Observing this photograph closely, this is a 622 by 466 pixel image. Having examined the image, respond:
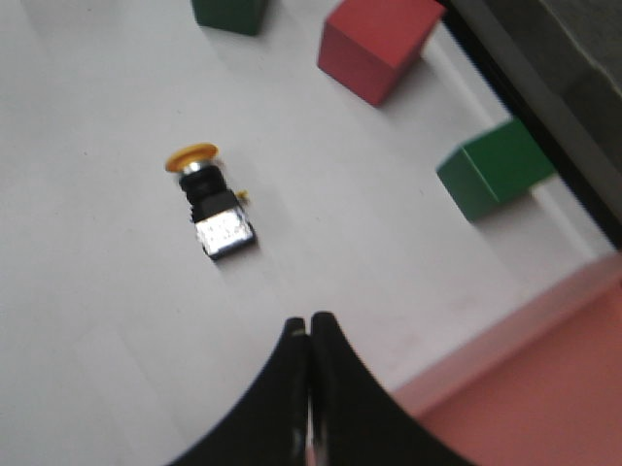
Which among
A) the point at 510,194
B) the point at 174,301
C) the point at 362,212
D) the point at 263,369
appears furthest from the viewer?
the point at 362,212

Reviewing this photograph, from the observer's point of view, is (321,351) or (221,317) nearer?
(321,351)

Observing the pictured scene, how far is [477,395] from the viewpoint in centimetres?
32.4

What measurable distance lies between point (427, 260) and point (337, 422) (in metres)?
0.29

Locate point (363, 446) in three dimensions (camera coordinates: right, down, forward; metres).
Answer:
(0.007, 0.030, 0.064)

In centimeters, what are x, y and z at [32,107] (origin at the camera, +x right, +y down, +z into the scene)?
(-19.8, -8.3, 34.8)

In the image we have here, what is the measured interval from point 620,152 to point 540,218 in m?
0.07

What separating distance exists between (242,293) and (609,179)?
0.26 metres

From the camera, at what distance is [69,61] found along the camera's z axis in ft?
1.17

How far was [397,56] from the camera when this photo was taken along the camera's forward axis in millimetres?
313

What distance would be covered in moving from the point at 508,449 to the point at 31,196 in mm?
365

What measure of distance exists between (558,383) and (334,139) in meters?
0.23

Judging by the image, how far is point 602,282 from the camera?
0.26 metres

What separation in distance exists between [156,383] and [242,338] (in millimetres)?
62

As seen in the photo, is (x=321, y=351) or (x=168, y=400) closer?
(x=321, y=351)

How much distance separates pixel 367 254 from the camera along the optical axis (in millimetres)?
345

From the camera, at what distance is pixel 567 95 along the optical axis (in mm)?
311

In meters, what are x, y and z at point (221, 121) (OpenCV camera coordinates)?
(-0.065, -0.075, 0.359)

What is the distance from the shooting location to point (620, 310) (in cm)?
34.2

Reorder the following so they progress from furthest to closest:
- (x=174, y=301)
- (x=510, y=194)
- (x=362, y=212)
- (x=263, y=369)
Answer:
1. (x=362, y=212)
2. (x=174, y=301)
3. (x=510, y=194)
4. (x=263, y=369)

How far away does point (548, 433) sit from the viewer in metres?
0.32

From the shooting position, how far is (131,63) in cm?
36.2

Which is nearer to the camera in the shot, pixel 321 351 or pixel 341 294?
pixel 321 351
